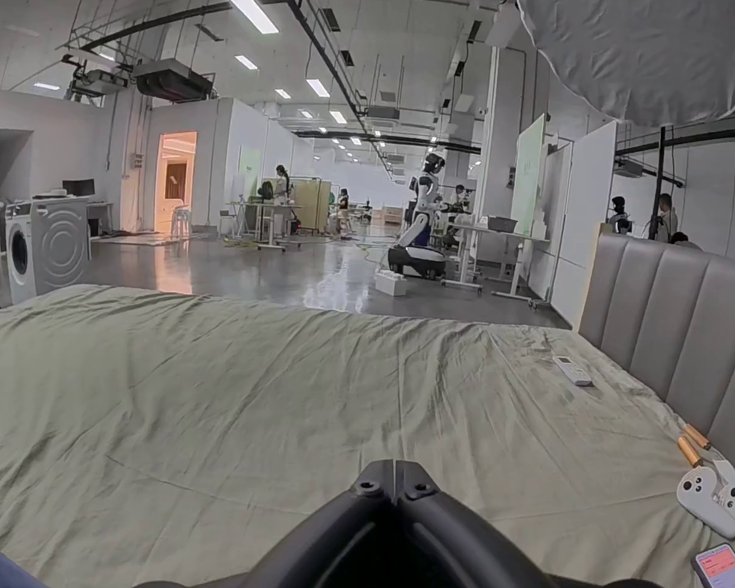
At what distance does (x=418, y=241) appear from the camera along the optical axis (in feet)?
14.165

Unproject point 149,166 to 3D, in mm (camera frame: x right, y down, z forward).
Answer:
(-4892, -2879, 6532)

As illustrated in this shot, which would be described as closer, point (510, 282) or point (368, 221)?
point (510, 282)

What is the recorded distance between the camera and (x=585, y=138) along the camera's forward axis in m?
2.581

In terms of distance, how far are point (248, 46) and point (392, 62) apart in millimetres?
3241

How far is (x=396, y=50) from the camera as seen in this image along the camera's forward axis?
644.5cm

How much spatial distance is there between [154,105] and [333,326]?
338.23 inches

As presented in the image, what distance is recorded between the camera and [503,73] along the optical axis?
507.1 cm

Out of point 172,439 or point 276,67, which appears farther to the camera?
point 276,67

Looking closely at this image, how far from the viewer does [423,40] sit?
19.349 feet

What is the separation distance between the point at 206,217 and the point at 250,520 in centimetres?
744.8

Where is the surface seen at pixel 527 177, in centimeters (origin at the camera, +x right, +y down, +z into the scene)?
(190.1, -143.7, 376.8)

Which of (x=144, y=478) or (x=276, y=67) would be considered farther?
(x=276, y=67)

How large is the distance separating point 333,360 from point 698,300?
801 mm

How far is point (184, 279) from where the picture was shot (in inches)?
139.24

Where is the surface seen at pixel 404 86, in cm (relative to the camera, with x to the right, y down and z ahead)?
(76.4, -482.6, 717.8)

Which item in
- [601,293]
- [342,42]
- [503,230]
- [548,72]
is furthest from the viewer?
[342,42]

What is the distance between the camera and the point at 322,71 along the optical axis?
6540 millimetres

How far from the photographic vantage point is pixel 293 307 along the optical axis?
41.60 inches

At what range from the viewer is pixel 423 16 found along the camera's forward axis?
17.192ft

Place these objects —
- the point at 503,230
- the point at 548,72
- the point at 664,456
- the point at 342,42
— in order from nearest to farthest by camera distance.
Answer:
1. the point at 664,456
2. the point at 503,230
3. the point at 548,72
4. the point at 342,42

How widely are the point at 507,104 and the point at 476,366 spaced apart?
6058 mm

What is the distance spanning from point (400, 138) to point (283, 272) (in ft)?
15.188
